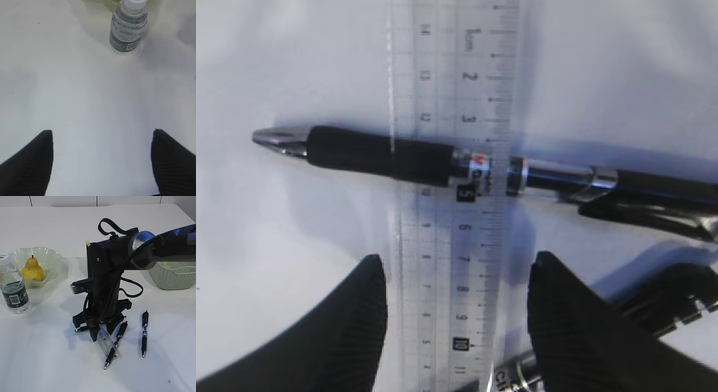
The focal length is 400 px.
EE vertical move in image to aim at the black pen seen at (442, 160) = Up.
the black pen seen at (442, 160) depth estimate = 0.107 metres.
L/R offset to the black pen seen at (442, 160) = Left by 0.003 metres.
